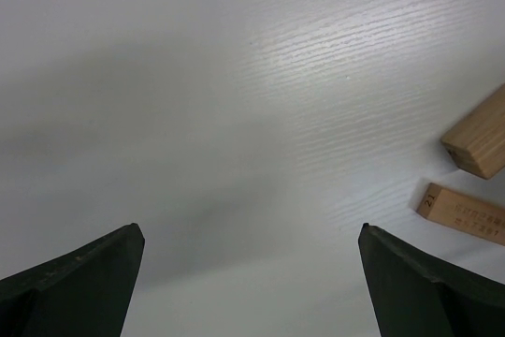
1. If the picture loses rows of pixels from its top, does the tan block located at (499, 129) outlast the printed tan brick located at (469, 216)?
No
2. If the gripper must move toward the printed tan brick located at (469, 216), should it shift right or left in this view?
Right
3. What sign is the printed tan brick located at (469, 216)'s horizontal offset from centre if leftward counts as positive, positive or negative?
Negative
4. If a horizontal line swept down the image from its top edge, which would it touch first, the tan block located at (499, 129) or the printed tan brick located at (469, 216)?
The tan block
